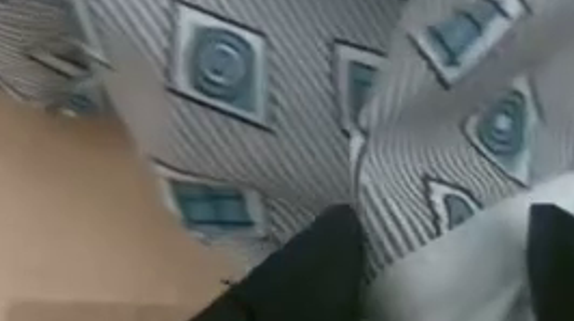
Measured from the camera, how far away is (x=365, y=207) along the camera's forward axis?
0.331ft

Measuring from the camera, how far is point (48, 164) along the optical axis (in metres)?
0.18

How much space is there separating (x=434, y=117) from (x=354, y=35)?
0.03 meters

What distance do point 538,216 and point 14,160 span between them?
13.1 centimetres

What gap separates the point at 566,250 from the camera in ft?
0.28

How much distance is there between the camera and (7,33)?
0.445ft

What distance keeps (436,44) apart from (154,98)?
4.9 cm

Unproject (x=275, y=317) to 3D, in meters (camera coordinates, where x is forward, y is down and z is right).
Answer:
(0.071, 0.015, -0.001)

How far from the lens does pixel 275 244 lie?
134 mm

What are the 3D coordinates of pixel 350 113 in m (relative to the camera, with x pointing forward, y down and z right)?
(0.121, -0.008, 0.011)

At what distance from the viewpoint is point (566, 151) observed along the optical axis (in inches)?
4.38

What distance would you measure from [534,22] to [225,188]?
61 millimetres

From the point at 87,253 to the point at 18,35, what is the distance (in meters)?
0.06

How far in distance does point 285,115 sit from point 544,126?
0.04 m

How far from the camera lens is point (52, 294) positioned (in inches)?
6.70

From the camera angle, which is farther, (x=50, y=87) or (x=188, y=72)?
(x=50, y=87)

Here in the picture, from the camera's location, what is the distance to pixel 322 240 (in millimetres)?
91

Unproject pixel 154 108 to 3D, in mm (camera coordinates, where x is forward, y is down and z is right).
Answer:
(123, -9, -22)

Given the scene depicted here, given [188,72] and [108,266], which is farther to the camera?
[108,266]

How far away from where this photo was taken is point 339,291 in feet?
0.28
